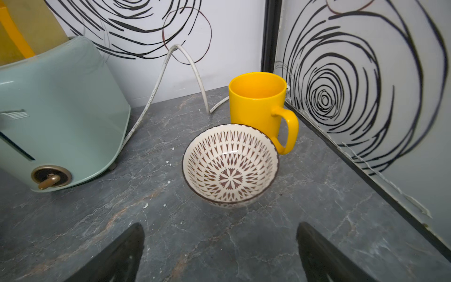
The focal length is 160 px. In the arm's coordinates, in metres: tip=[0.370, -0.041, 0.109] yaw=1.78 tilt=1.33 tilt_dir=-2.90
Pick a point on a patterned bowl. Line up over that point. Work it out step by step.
Patterned bowl: pixel (230, 166)
Where the gripper would land: (233, 274)
Error right in the picture ≈ 0.002 m
Error up in the picture ≈ 0.114 m
Picture right, in the arm's axes = (cos(yaw), sin(yaw)) = (cos(1.78), sin(1.78)) = (-0.208, 0.978)
Picture up, in the arm's axes = (-sin(yaw), cos(yaw)) = (-0.978, -0.208)
Move = error right * picture right + error up * picture up = 0.002 * (-0.208, 0.978) + 0.114 * (-0.978, -0.208) = (-0.112, -0.022) m
Goal = tip + move = (0.370, -0.041) + (-0.112, -0.022) = (0.258, -0.063) m
Distance to move = sqrt((-0.112)^2 + (-0.022)^2) = 0.114 m
Already lined up (within 0.02 m)? 0.114 >= 0.02, so no
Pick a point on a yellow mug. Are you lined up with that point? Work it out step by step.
Yellow mug: pixel (259, 102)
Where the gripper would land: (233, 274)
Error right in the picture ≈ 0.046 m
Error up in the picture ≈ 0.140 m
Picture right, in the arm's axes = (cos(yaw), sin(yaw)) = (cos(1.78), sin(1.78)) = (-0.208, 0.978)
Picture up, in the arm's axes = (-sin(yaw), cos(yaw)) = (-0.978, -0.208)
Move = error right * picture right + error up * picture up = 0.046 * (-0.208, 0.978) + 0.140 * (-0.978, -0.208) = (-0.146, 0.016) m
Goal = tip + move = (0.370, -0.041) + (-0.146, 0.016) = (0.224, -0.025) m
Distance to move = sqrt((-0.146)^2 + 0.016^2) = 0.147 m
Lined up (within 0.02 m)? 0.147 >= 0.02, so no
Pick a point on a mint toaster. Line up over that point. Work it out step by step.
Mint toaster: pixel (56, 117)
Where the gripper would land: (233, 274)
Error right in the picture ≈ -0.199 m
Error up in the picture ≈ 0.119 m
Picture right, in the arm's axes = (cos(yaw), sin(yaw)) = (cos(1.78), sin(1.78)) = (-0.208, 0.978)
Picture up, in the arm's axes = (-sin(yaw), cos(yaw)) = (-0.978, -0.208)
Move = error right * picture right + error up * picture up = -0.199 * (-0.208, 0.978) + 0.119 * (-0.978, -0.208) = (-0.075, -0.219) m
Goal = tip + move = (0.370, -0.041) + (-0.075, -0.219) = (0.295, -0.260) m
Distance to move = sqrt((-0.075)^2 + (-0.219)^2) = 0.231 m
Already lined up (within 0.02 m)? 0.231 >= 0.02, so no
